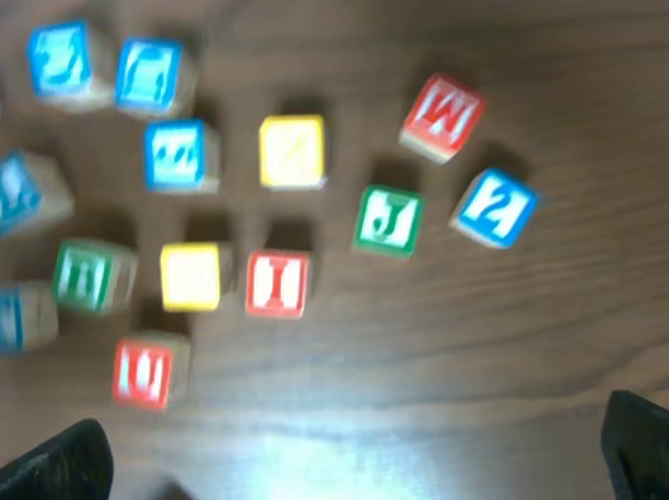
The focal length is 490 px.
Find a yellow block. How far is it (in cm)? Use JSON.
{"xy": [292, 134], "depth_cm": 24.4}
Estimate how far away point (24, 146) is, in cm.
28.5
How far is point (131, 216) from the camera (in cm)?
28.3
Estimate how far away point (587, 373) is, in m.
0.27
